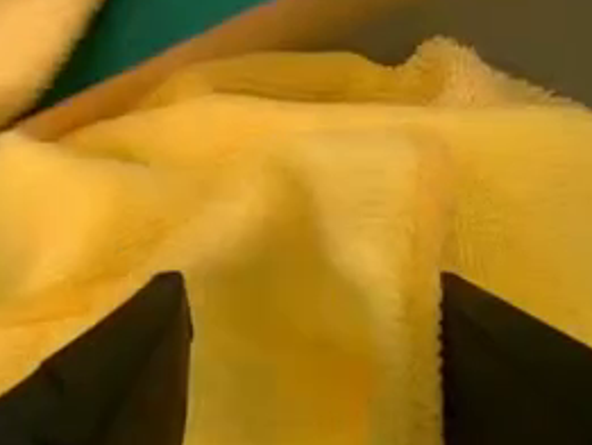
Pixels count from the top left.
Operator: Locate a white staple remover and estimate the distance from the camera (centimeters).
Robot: This image doesn't seem to have a white staple remover in it.
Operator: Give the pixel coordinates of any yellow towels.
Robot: (423, 234)
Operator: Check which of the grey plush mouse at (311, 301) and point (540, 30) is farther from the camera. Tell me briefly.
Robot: The camera can't see the grey plush mouse from here.
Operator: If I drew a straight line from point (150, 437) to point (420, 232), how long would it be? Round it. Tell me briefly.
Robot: Looks like 5 cm.
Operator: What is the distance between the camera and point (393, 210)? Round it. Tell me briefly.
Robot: Somewhere near 11 cm.
